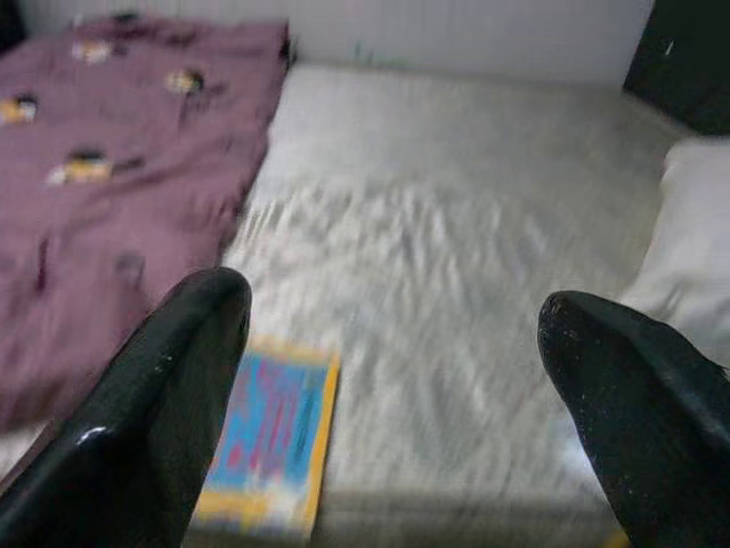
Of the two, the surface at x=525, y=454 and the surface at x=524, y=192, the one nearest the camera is the surface at x=525, y=454.
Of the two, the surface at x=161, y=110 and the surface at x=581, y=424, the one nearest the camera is the surface at x=581, y=424.
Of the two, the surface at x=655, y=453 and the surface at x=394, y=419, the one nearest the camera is the surface at x=655, y=453.
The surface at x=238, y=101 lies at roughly 1.03m from the camera.
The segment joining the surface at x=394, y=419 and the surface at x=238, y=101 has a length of 0.86m.
